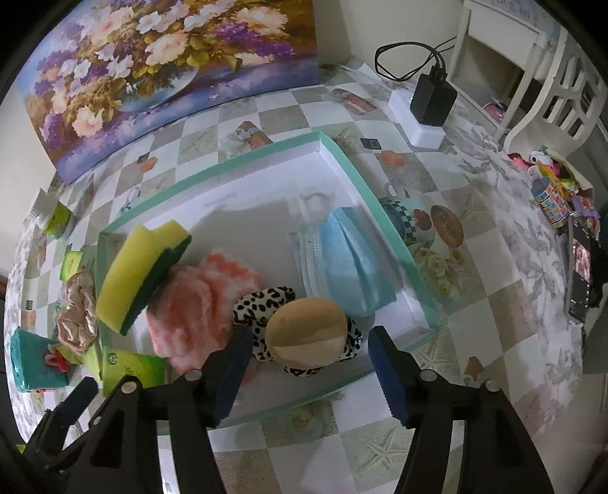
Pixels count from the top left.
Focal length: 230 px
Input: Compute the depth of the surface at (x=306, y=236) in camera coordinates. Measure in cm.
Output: The z-distance from the camera to the surface at (x=306, y=236) is 18.5 centimetres.
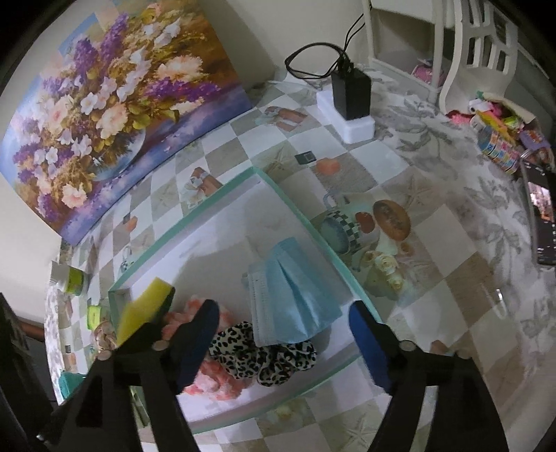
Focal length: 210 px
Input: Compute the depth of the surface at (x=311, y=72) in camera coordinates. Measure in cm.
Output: The z-distance from the camera to the surface at (x=311, y=72) is 36.6 centimetres.
